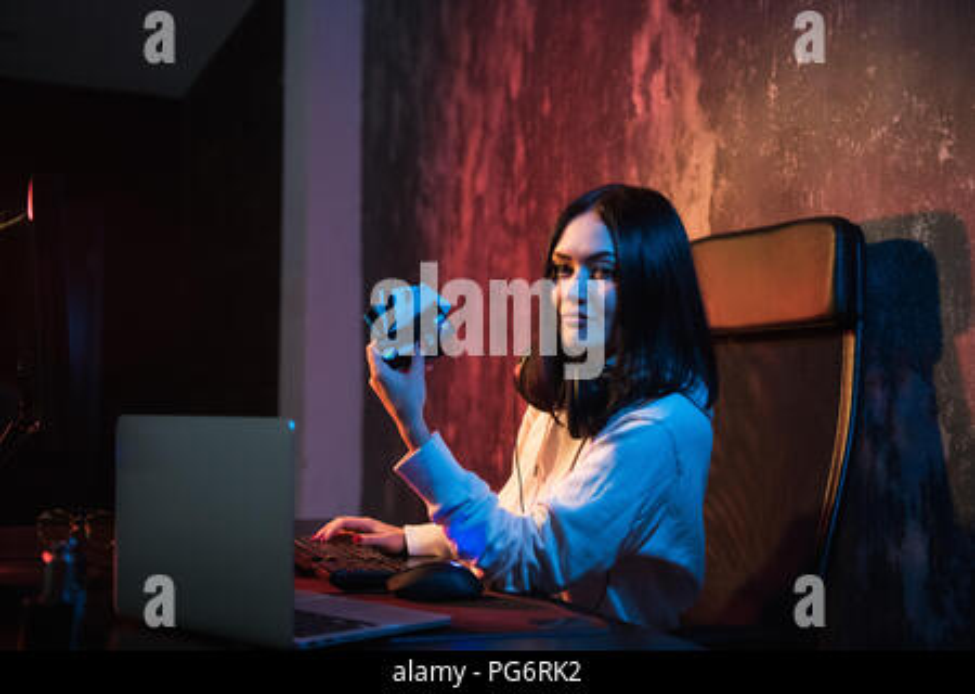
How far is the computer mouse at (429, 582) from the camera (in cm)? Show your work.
Edge pixels: (386, 584), (482, 584)
Physical size ≈ 10.1 cm
Size in the image = 482 − 386 = 96 px
Focal length ≈ 950 px
Depth = focal length × physical size ÷ size in the image = 950 × 10.1 ÷ 96 = 99.9 cm
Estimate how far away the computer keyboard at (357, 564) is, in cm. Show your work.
Edge pixels: (294, 540), (393, 576)
Physical size ≈ 12.9 cm
Size in the image = √((393 − 294)² + (576 − 540)²) = 105 px
Depth = focal length × physical size ÷ size in the image = 950 × 12.9 ÷ 105 = 116.7 cm
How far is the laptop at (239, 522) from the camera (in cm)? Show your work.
Edge pixels: (120, 614), (443, 616)
Physical size ≈ 28.1 cm
Size in the image = √((443 − 120)² + (616 − 614)²) = 323 px
Depth = focal length × physical size ÷ size in the image = 950 × 28.1 ÷ 323 = 82.6 cm
